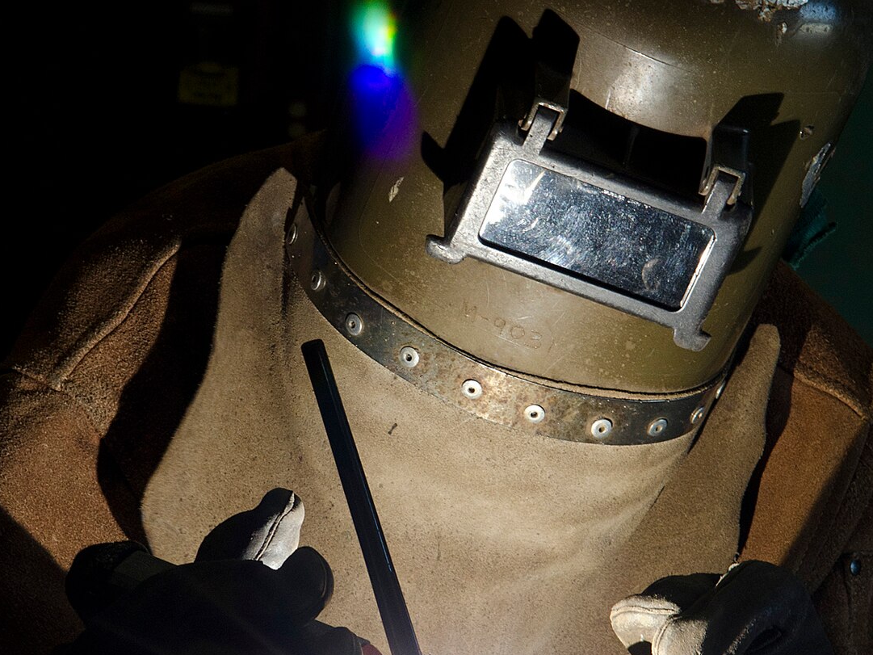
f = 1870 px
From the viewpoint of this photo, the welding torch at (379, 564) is 0.872 meters away.
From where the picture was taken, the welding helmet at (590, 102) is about 0.794 meters away.
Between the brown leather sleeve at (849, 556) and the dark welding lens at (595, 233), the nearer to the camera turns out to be the dark welding lens.
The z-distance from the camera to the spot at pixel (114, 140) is 1.383 meters.
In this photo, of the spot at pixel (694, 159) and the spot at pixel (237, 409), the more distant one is the spot at pixel (237, 409).
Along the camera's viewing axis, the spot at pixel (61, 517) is 0.944 meters out.
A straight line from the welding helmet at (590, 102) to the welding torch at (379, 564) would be 0.233 meters long.
